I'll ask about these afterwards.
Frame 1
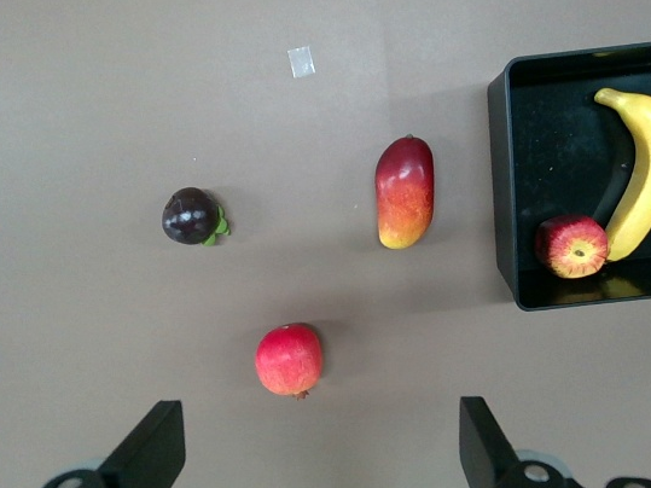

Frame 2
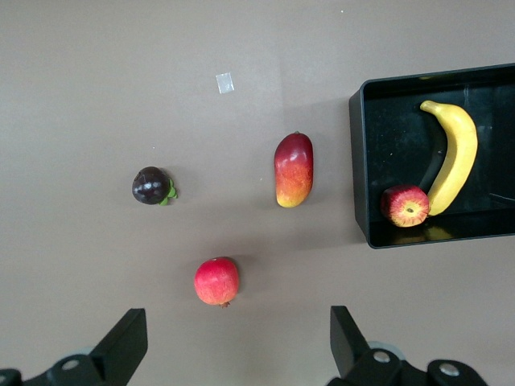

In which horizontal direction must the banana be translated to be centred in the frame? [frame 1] left
